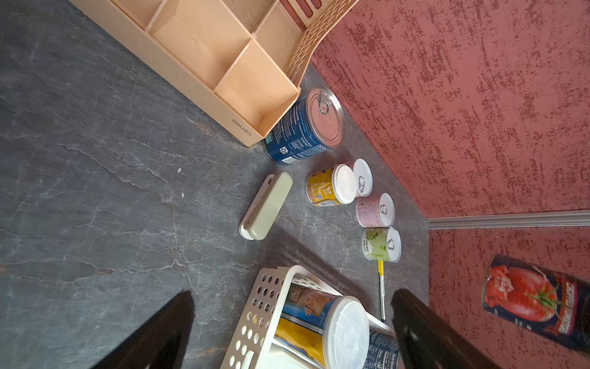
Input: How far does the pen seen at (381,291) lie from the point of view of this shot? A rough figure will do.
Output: 0.52 metres, roughly.
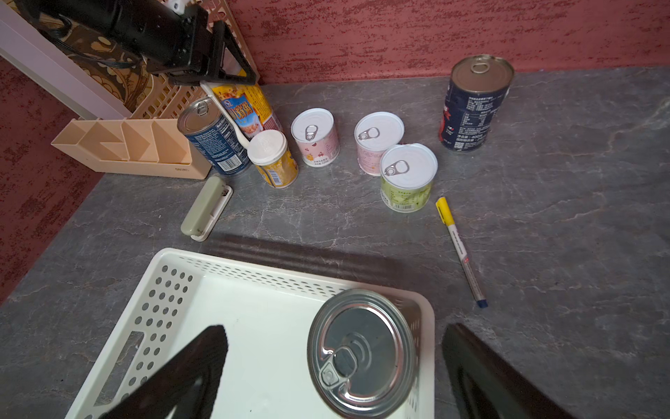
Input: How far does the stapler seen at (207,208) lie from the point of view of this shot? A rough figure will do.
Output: 0.40 metres, roughly.
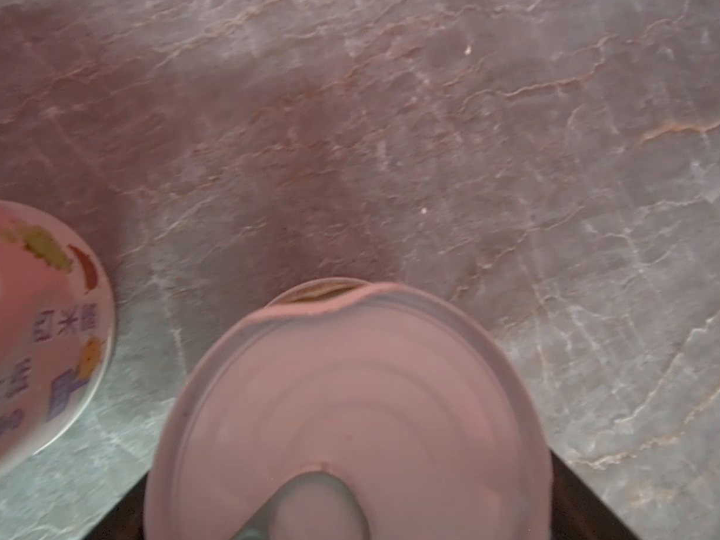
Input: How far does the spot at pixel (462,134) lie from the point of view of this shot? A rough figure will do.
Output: 0.15 metres, roughly.
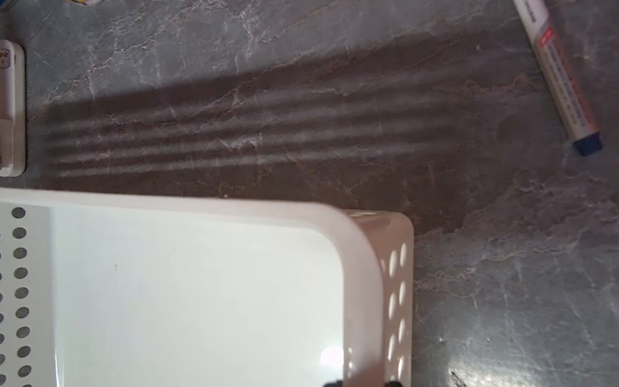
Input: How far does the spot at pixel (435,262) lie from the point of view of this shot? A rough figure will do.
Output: 0.17 metres, roughly.
